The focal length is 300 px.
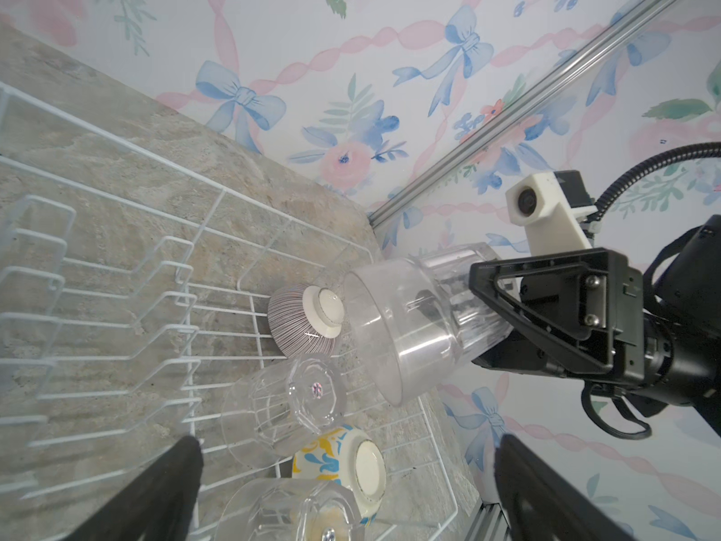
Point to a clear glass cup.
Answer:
(415, 323)

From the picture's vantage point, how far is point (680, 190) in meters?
0.578

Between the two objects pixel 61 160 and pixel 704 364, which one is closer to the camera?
pixel 704 364

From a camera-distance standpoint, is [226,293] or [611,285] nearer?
[611,285]

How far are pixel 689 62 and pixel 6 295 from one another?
1025 mm

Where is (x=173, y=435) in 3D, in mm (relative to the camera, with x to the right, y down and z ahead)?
(-165, 136, 257)

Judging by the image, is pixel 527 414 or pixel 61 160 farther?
pixel 527 414

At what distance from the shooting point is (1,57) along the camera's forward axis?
0.291 meters

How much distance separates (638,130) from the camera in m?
0.624

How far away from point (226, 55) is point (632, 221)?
76.7 cm

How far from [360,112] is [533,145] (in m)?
0.427

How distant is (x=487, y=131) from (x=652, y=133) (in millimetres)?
302

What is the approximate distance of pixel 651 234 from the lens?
1.949 feet

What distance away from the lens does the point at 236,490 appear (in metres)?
0.277

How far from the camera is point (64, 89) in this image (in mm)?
328

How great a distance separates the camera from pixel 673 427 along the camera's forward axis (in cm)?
54.3

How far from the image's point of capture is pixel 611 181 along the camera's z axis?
637 mm

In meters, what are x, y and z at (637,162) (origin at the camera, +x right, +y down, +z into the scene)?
(0.541, -0.198, 0.618)
